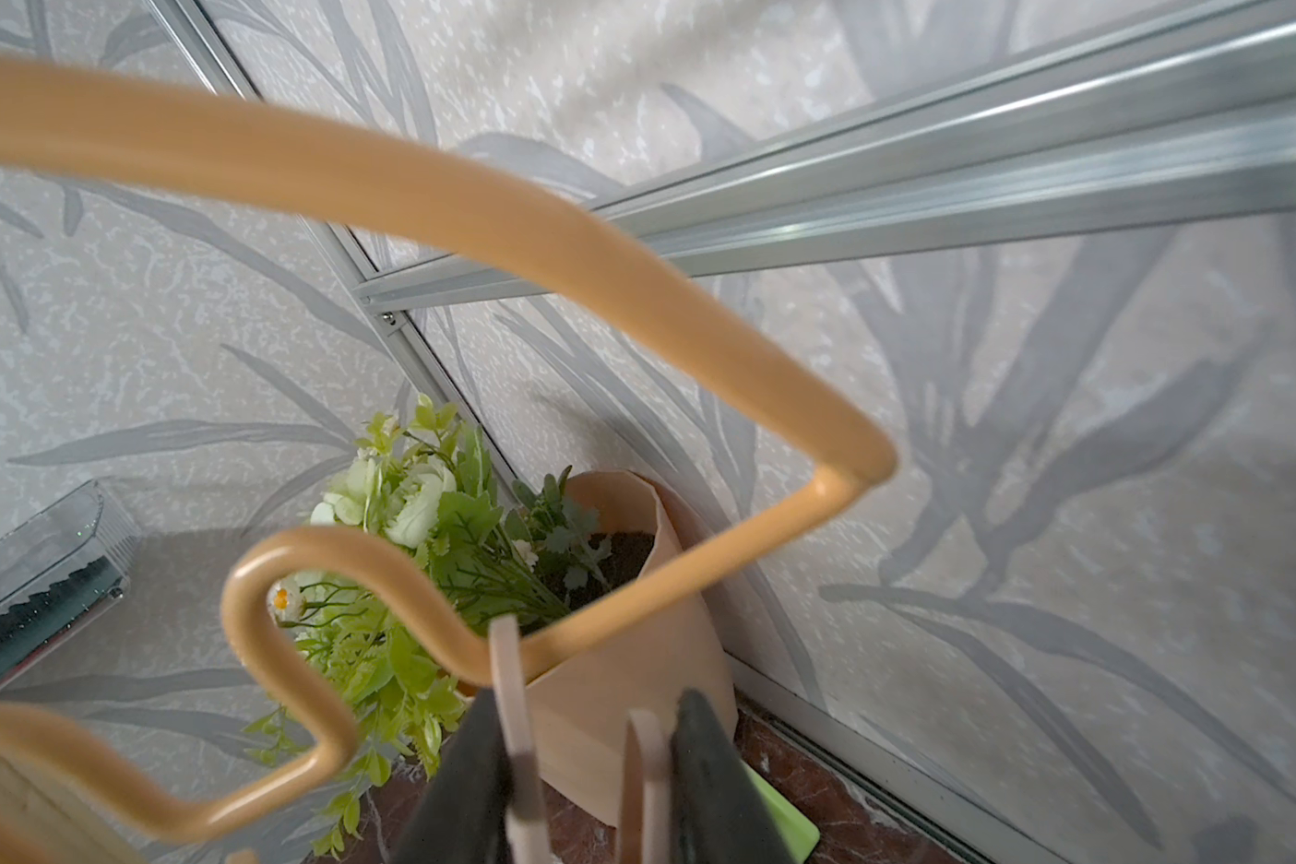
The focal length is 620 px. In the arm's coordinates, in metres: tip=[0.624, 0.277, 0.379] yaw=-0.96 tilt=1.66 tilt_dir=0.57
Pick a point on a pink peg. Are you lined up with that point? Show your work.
Pink peg: pixel (514, 712)
Where the gripper would land if lowered straight down: (589, 712)
Error right in the image ≈ -0.004 m
Error up in the image ≈ -0.009 m
Image right, in the arm's axes = (cos(yaw), sin(yaw)) = (cos(-0.96), sin(-0.96)) = (0.574, -0.819)
Image up, in the arm's axes = (-sin(yaw), cos(yaw)) = (0.819, 0.574)
Move = error right * image right + error up * image up = -0.004 * (0.574, -0.819) + (-0.009) * (0.819, 0.574) = (-0.010, -0.002) m
Target = tip + move = (0.624, 0.277) + (-0.010, -0.002) = (0.614, 0.275) m
Distance to move = sqrt((-0.010)^2 + (-0.002)^2) = 0.010 m
Lined up (within 0.02 m)? 0.010 < 0.02, so yes
